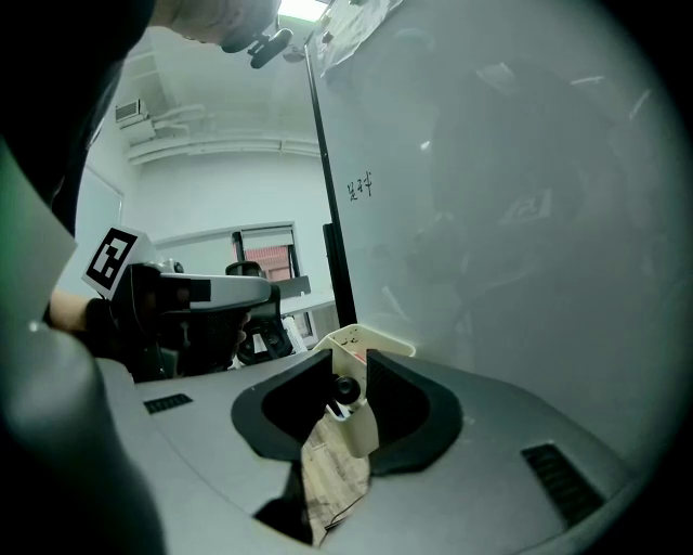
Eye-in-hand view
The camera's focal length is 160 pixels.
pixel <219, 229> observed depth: 6 ft
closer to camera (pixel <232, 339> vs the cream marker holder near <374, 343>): pixel <232, 339>
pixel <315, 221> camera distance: 8 ft
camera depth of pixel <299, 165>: 7 ft
